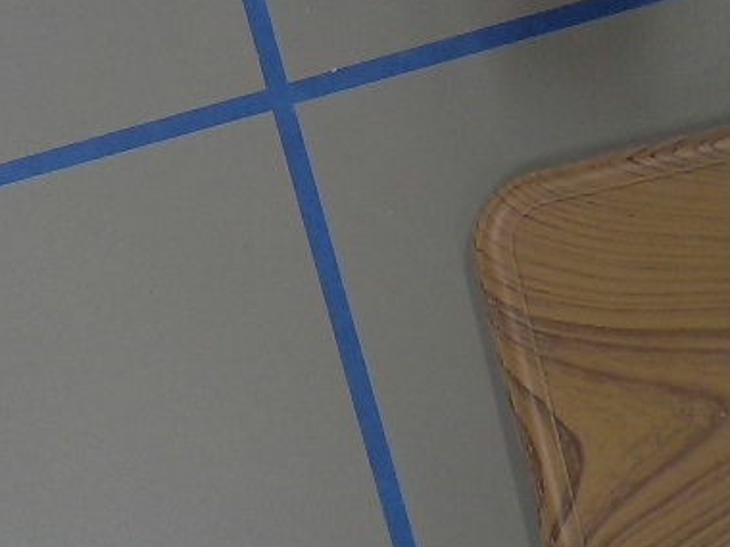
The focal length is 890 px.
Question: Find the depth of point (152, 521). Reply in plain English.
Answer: Measured from the camera, point (152, 521) is 41.0 cm away.

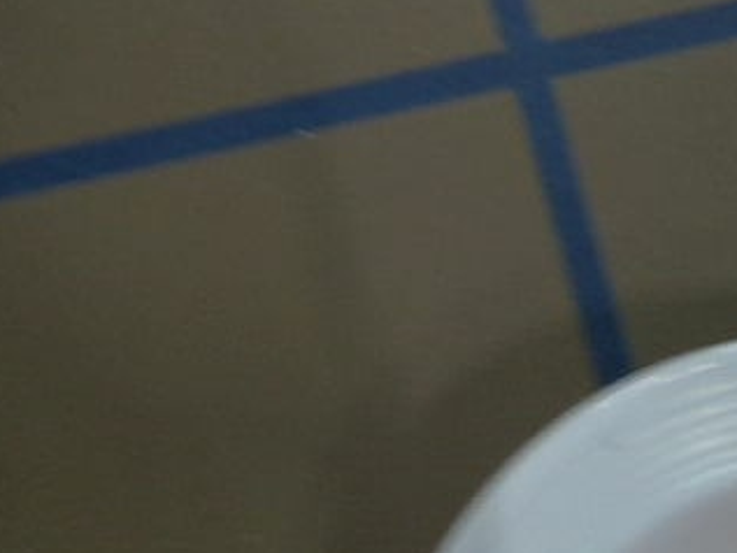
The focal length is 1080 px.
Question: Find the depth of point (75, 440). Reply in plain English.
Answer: Measured from the camera, point (75, 440) is 26.4 cm away.

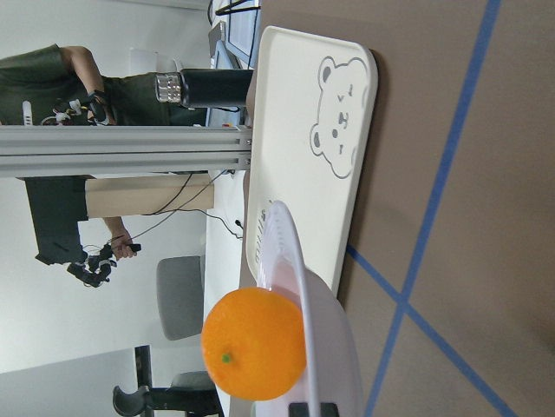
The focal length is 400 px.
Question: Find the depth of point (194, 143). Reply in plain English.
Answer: Measured from the camera, point (194, 143) is 59.7 cm away.

